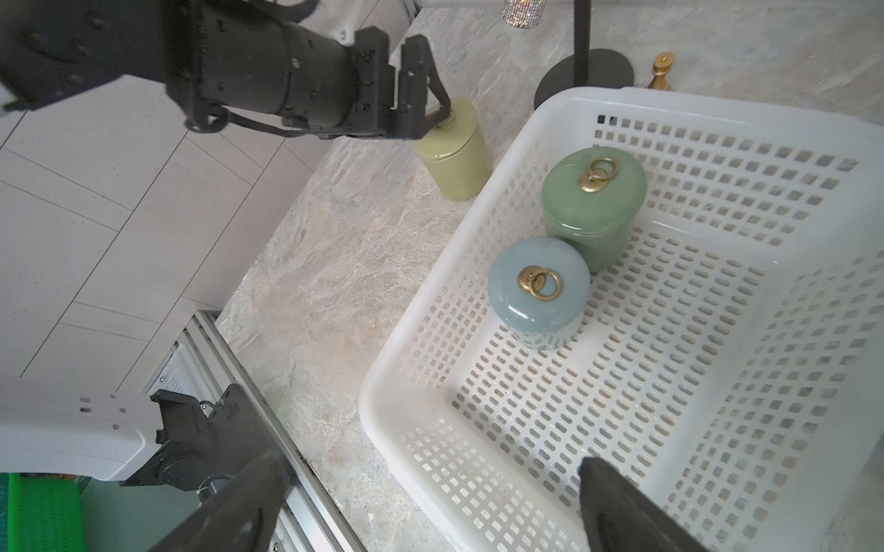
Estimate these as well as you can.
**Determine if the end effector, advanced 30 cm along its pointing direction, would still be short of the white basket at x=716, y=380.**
no

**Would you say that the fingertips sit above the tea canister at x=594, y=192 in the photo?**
No.

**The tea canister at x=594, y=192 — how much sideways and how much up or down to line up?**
Move 13.3 cm to the right and 4.0 cm up.

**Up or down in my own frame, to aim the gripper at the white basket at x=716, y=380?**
In the tool frame, the vertical direction toward the white basket at x=716, y=380 is down.

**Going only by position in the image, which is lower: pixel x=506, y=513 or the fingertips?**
In the image, pixel x=506, y=513 appears lower than the fingertips.

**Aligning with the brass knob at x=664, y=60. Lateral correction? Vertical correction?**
24.1 cm to the right and 14.3 cm up, roughly.

